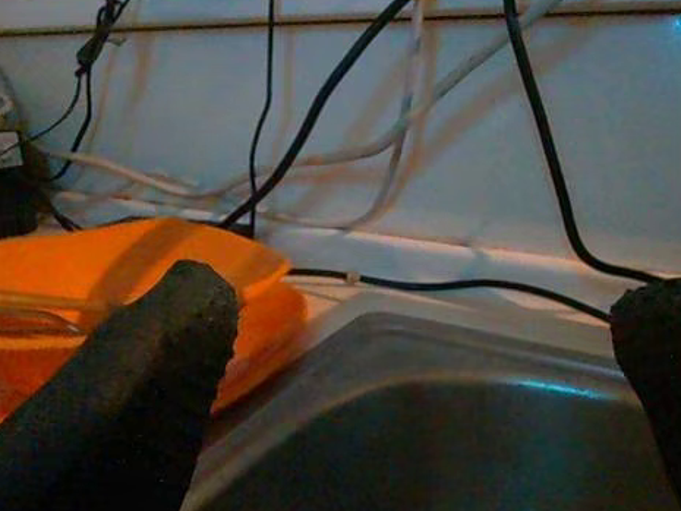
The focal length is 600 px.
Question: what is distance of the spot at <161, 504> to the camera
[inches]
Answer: about 2.9in

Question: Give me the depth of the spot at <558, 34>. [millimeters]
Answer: about 341mm

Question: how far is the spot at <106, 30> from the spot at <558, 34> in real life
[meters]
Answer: about 0.342m

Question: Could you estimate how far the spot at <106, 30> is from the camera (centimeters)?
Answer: about 46.8cm

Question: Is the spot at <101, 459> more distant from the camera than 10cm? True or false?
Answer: false

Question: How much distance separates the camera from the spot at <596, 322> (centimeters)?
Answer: about 37.3cm

